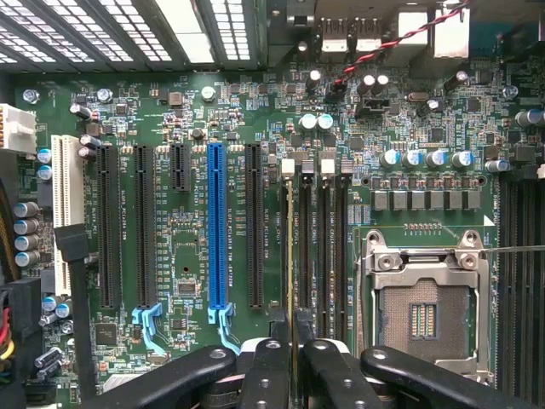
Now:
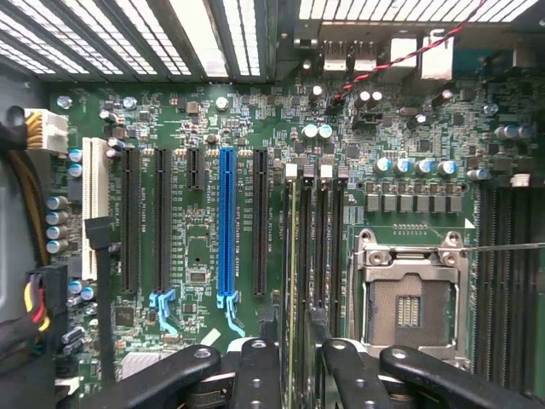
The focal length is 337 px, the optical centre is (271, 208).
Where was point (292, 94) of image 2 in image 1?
[287, 80]
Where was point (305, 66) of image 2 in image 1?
[300, 48]
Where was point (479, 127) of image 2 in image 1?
[498, 112]
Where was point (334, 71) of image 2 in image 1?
[333, 52]
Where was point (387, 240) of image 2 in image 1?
[397, 242]
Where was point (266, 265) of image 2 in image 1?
[262, 273]
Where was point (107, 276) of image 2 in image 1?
[84, 291]
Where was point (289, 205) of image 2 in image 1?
[287, 206]
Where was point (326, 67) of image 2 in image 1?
[325, 48]
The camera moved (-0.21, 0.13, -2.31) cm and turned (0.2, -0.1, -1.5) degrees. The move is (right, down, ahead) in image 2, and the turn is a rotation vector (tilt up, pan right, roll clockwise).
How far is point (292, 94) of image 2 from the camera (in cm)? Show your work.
Match in image 1: (287, 80)
Lens distortion: small
Without the rotation = (287, 80) rotated by (-0.2, 0.1, 1.5) degrees = (291, 82)
Parallax in y = 82 - 94 = -12 px
Pixels from centre = 82 - 208 = -126 px
Depth = (focal length * move down - pixels from centre * move ahead) / parallax = (337 * 0.13 - (-126) * (-2.31)) / (-12) = (43.81 - 291.06) / (-12) = -247.25 / (-12) = 20.6 cm
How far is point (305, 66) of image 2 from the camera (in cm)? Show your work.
Match in image 1: (300, 48)
Lens distortion: small
Without the rotation = (300, 48) rotated by (-0.2, 0.1, 1.5) degrees = (305, 50)
Parallax in y = 50 - 66 = -16 px
Pixels from centre = 50 - 208 = -158 px
Depth = (focal length * move down - pixels from centre * move ahead) / parallax = (337 * 0.13 - (-158) * (-2.31)) / (-16) = (43.81 - 364.98) / (-16) = -321.17 / (-16) = 20.1 cm
